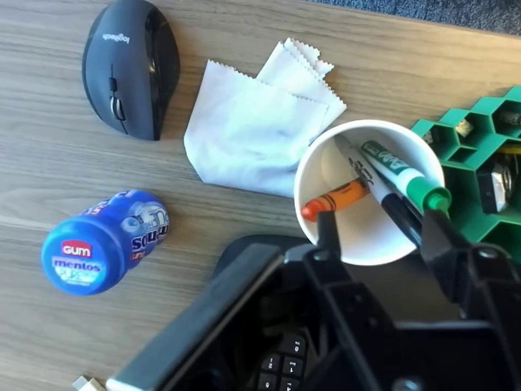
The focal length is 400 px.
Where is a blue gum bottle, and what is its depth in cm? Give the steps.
Pixel: (107, 238)
Edge pixels: (45, 275), (167, 213)
Span in the image = sqrt((167 - 45)^2 + (275 - 213)^2) = 137 px
Real span ≈ 10.0 cm
Depth = focal length * real span / span in the image = 400 * 10.0 / 137 = 29.2 cm
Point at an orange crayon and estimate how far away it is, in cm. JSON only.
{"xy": [341, 198], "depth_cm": 25.9}
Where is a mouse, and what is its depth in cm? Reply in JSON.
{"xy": [128, 71], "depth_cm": 29.4}
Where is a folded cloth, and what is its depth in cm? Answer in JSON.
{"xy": [259, 125], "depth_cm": 33.0}
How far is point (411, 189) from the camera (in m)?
0.222
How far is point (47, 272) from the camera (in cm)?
26.9
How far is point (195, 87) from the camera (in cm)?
33.3
